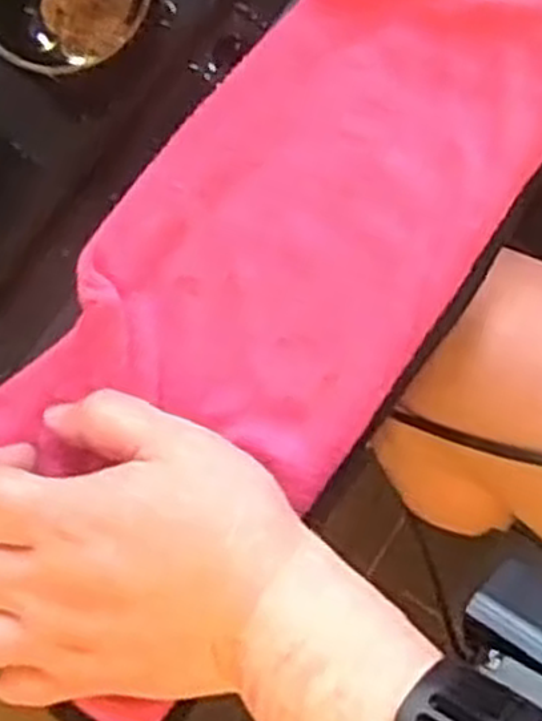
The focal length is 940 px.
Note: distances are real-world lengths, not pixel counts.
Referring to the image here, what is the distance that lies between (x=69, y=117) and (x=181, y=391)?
0.484ft

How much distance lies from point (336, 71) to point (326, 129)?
0.027 meters

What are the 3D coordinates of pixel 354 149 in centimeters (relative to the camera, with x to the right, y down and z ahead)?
(3.5, -8.9, 38.9)

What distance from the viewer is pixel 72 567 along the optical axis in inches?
13.46

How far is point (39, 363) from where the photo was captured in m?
0.393

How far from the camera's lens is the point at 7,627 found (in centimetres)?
36.0

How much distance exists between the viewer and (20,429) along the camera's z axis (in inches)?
15.50

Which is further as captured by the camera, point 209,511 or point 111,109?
point 111,109

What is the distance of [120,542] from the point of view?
1.116ft

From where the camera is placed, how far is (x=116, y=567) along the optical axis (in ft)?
1.117

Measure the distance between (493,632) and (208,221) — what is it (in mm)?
189

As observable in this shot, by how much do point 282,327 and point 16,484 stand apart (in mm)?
112

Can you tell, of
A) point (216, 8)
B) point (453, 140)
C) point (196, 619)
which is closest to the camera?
point (196, 619)

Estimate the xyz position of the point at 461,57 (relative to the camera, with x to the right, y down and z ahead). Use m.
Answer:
(0.082, -0.130, 0.388)

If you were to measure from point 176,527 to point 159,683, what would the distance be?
6.0 centimetres

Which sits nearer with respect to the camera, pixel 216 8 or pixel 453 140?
pixel 453 140

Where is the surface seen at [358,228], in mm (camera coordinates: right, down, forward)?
(37, -55, 386)

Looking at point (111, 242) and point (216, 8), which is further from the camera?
point (216, 8)

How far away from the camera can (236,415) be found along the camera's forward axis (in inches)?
15.30

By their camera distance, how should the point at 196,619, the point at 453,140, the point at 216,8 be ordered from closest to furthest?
the point at 196,619 → the point at 453,140 → the point at 216,8

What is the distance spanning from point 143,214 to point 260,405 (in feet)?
0.297

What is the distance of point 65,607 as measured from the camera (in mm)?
352

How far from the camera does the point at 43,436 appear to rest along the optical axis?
397 mm
